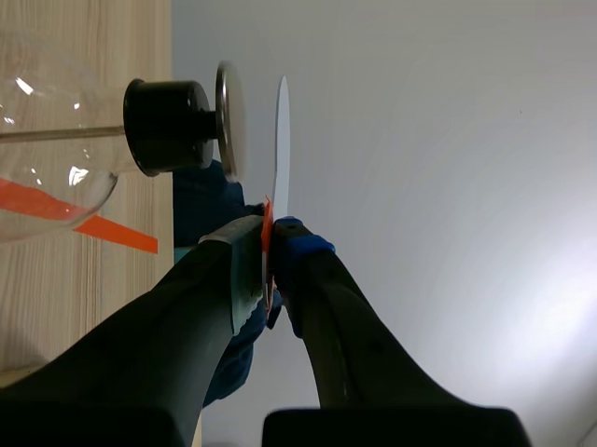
point column 82, row 102 range from camera (metres): 0.140
point column 423, row 322 range from camera (metres): 1.419
point column 93, row 20 range from camera (metres): 0.337
point column 469, row 155 range from camera (metres): 1.069
point column 442, row 218 range from camera (metres): 1.170
point column 541, row 72 range from camera (metres): 0.971
